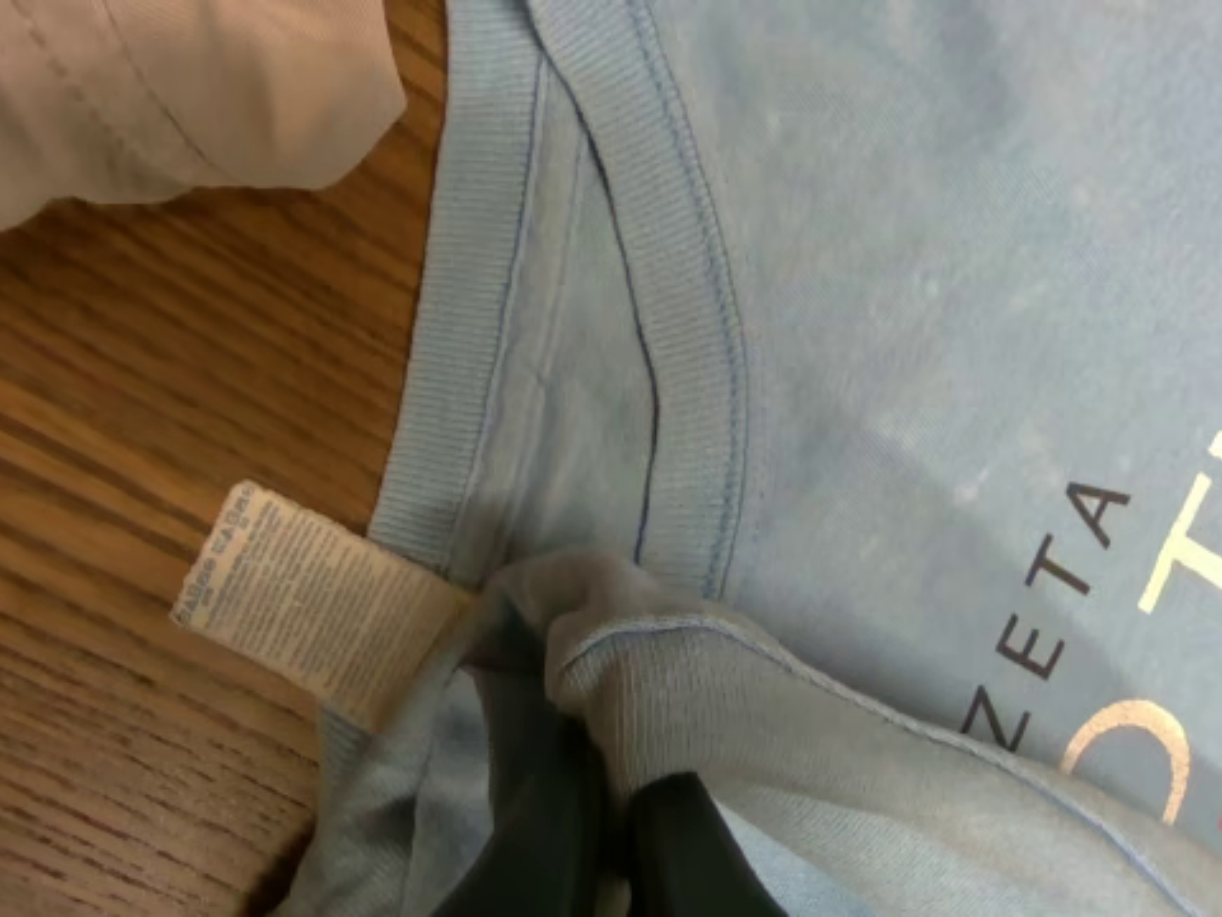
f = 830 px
> Estimate the physical length of the small white label at (301,597) from the picture. Use mm. Leave out the unit.
41
> Find the distance between the T-shirt at (925,314) and the small white label at (301,597). Use mm. Leave out the unit.
125
> Can the hand, opened 10 mm, get around the small white label at (301,597)?
No
> Tell me the distance from the viewpoint to the T-shirt at (925,314). Use mm. Leave out the unit.
158
